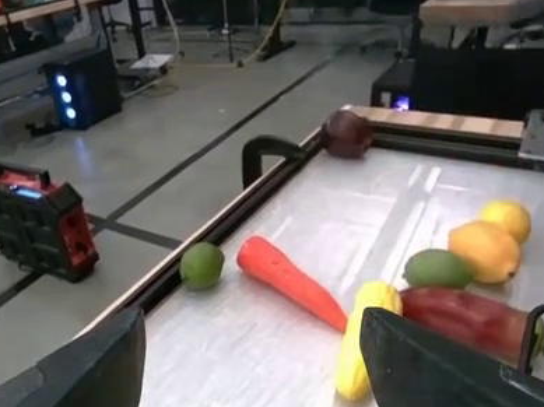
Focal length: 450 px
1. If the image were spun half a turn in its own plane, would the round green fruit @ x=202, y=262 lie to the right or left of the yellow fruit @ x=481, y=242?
right
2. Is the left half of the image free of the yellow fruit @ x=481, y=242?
yes
